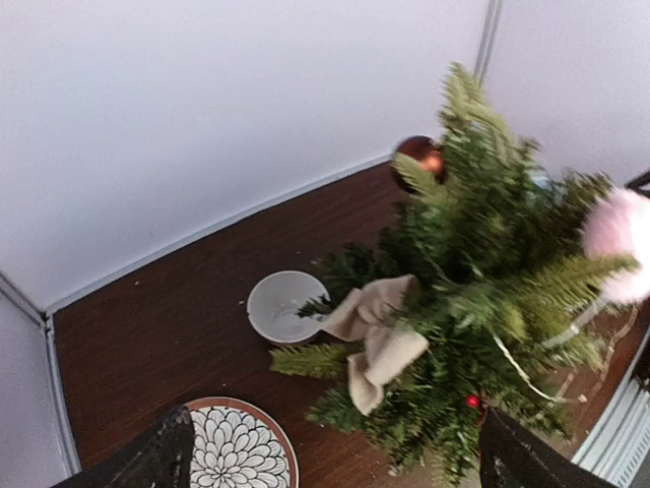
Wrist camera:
[INFO] end effector centering move for the fluffy pink pom-pom: Right by 13.4 cm, up by 4.8 cm.
[INFO] lens-to-small red bauble near [472, 401] distance: 20.0 cm.
[INFO] left or right from the gripper to the small red bauble near [472, 401]: Right.
